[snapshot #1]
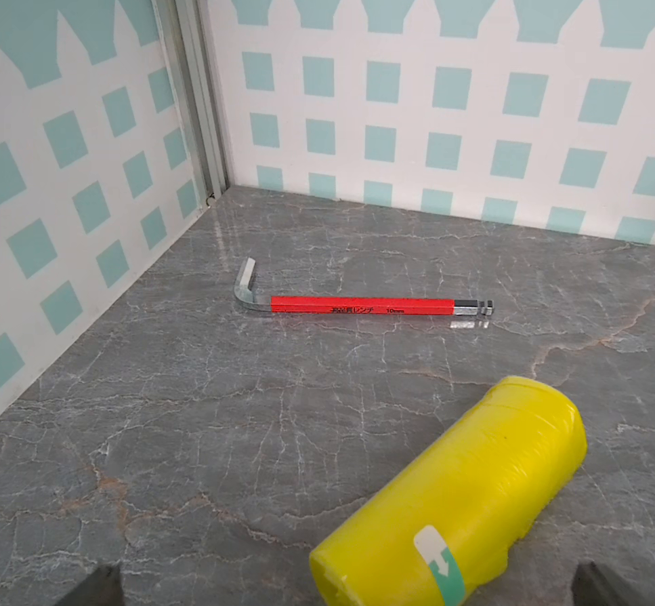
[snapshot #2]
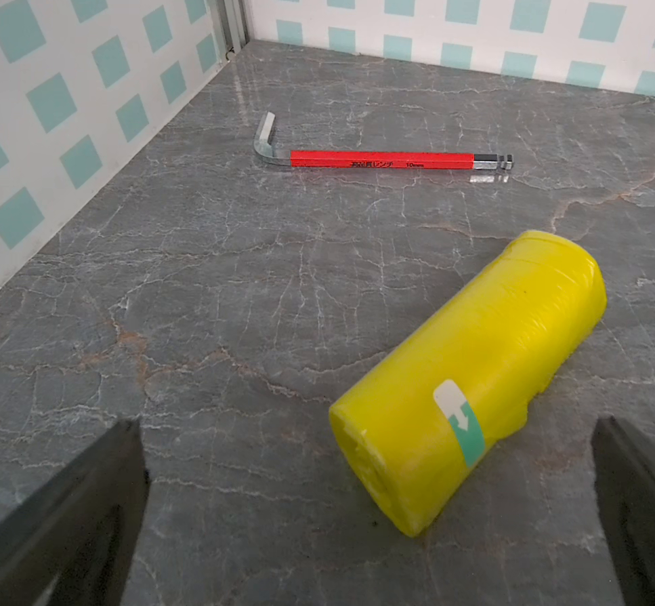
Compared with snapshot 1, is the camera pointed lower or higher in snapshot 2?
Lower
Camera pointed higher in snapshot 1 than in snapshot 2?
Yes
